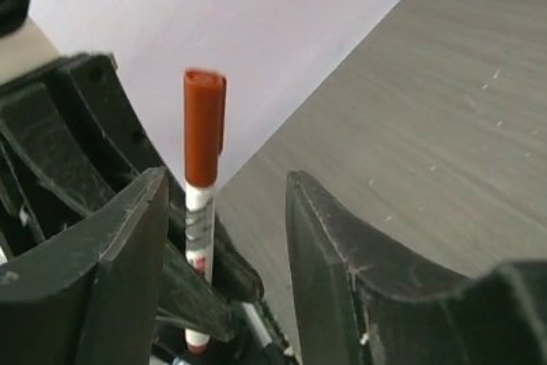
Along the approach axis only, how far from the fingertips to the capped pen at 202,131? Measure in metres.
About 0.018 metres
